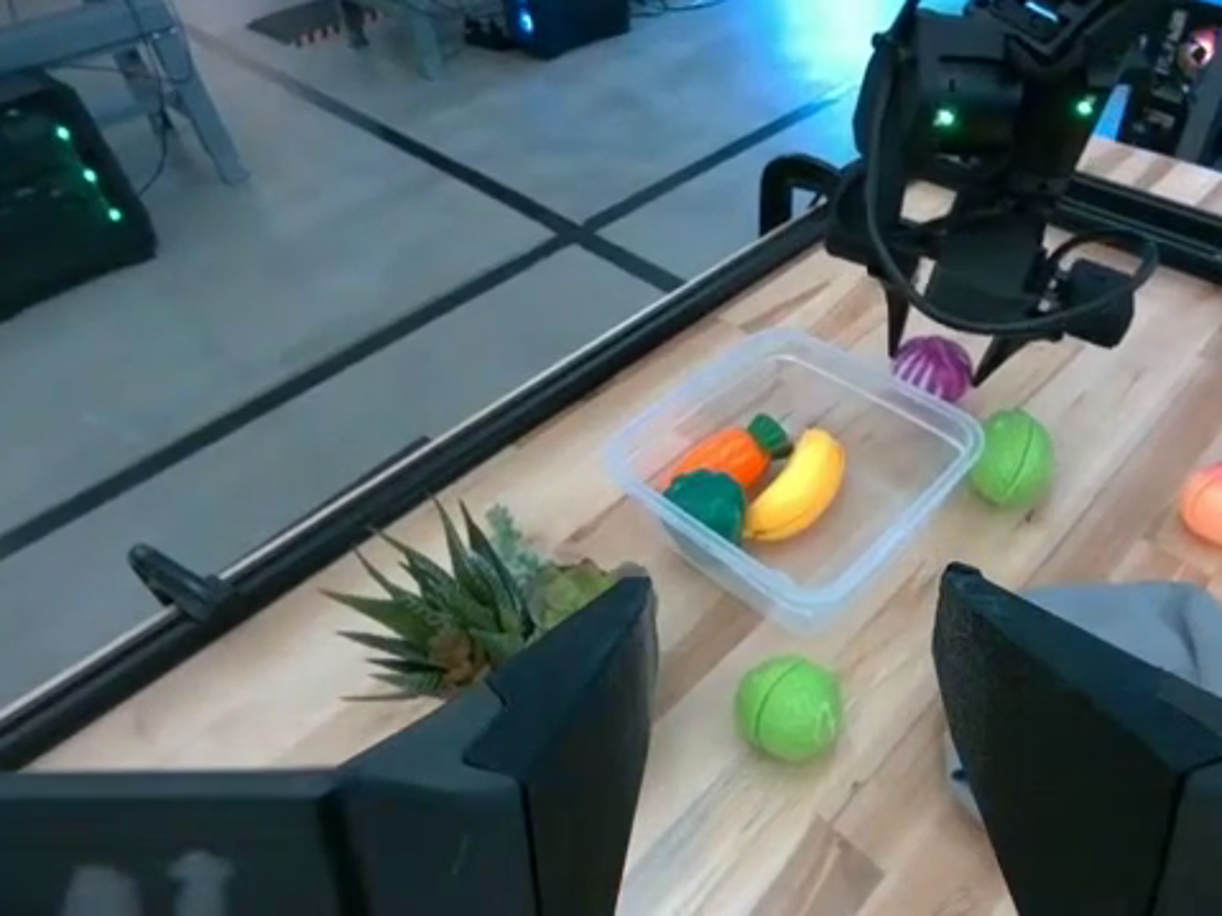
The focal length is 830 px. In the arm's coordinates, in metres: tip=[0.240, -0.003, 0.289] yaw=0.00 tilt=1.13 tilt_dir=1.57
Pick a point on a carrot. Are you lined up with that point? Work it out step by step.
Carrot: pixel (718, 458)
Where the gripper would land, going straight down: below the image
Offset right in the image ≈ -0.005 m
Offset up in the image ≈ 0.296 m
Image right, in the arm's axes = (cos(yaw), sin(yaw)) = (cos(0.00), sin(0.00)) = (1.000, 0.000)
Image up, in the arm's axes = (-sin(yaw), cos(yaw)) = (0.000, 1.000)
Move = offset right * image right + offset up * image up = -0.005 * (1.000, 0.000) + 0.296 * (0.000, 1.000) = (-0.005, 0.296) m
Target = tip + move = (0.240, -0.003) + (-0.005, 0.296) = (0.235, 0.293) m
Length of the move = sqrt((-0.005)^2 + 0.296^2) = 0.296 m
Lined up (within 0.02 m)? 0.296 >= 0.02, so no
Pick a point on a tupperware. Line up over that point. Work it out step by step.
Tupperware: pixel (787, 475)
Where the gripper would land, going straight down: below the image
Offset right in the image ≈ 0.037 m
Offset up in the image ≈ 0.285 m
Image right, in the arm's axes = (cos(yaw), sin(yaw)) = (cos(0.00), sin(0.00)) = (1.000, 0.000)
Image up, in the arm's axes = (-sin(yaw), cos(yaw)) = (0.000, 1.000)
Move = offset right * image right + offset up * image up = 0.037 * (1.000, 0.000) + 0.285 * (0.000, 1.000) = (0.037, 0.285) m
Target = tip + move = (0.240, -0.003) + (0.037, 0.285) = (0.277, 0.282) m
Length of the move = sqrt(0.037^2 + 0.285^2) = 0.287 m
Lined up to begin with (within 0.02 m)? 0.287 >= 0.02, so no
